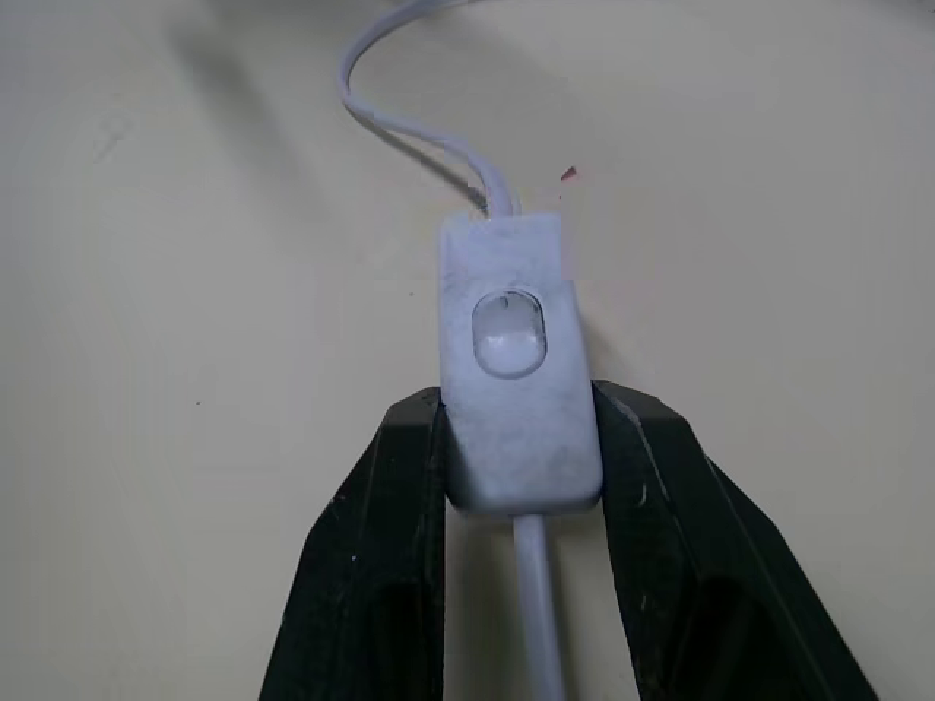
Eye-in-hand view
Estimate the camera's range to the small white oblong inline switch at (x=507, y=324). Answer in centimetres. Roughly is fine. 10 centimetres, roughly.
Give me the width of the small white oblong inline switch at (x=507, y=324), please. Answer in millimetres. I'd say 11 millimetres.
